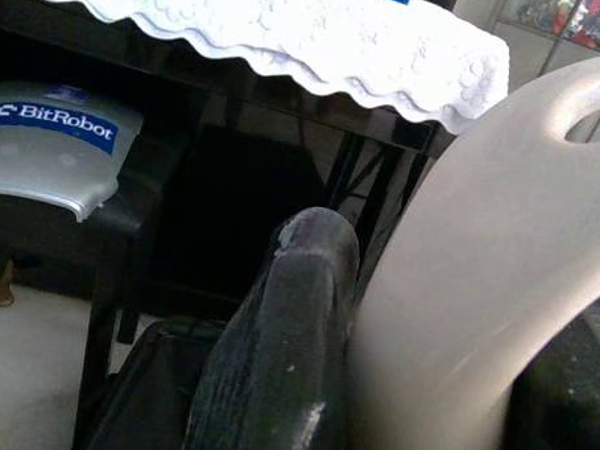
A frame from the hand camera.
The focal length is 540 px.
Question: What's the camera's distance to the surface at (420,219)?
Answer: The distance from the camera to the surface at (420,219) comes out to 0.067 meters.

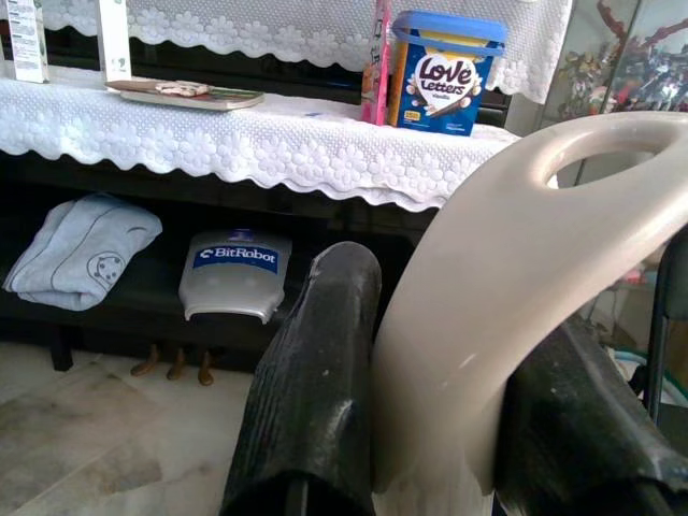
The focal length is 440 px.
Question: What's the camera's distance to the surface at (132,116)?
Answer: The distance from the camera to the surface at (132,116) comes out to 0.624 meters.

